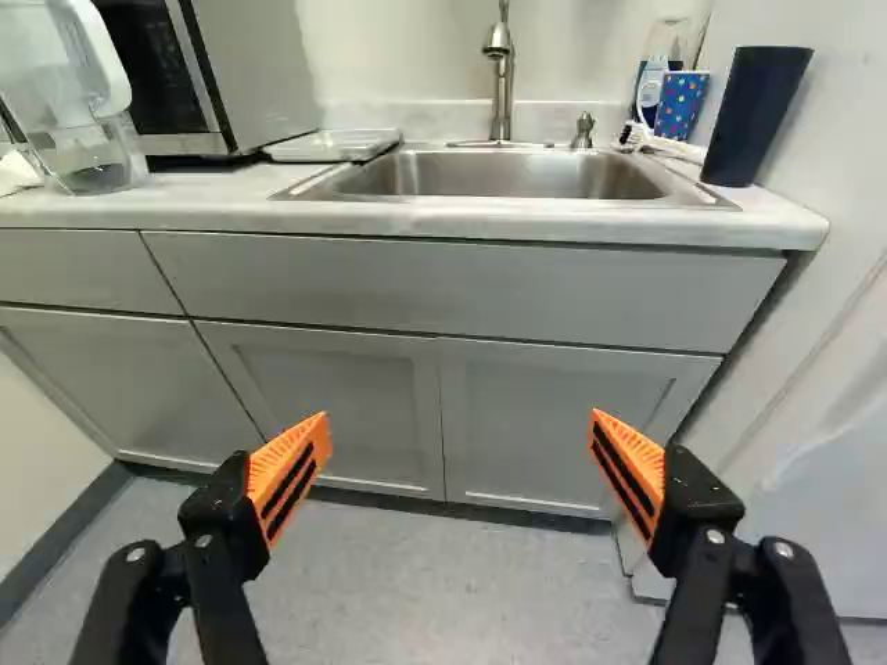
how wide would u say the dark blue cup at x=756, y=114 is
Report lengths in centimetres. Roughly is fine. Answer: 8 cm
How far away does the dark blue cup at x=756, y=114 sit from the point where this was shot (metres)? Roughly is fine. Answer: 0.43 m
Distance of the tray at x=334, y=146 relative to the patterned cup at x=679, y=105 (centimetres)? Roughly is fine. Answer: 71 cm
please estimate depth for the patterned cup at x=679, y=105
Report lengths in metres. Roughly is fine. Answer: 0.66 m
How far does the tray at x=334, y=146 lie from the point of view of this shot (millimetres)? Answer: 687 mm
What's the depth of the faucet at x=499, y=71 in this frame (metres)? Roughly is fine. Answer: 0.69 m
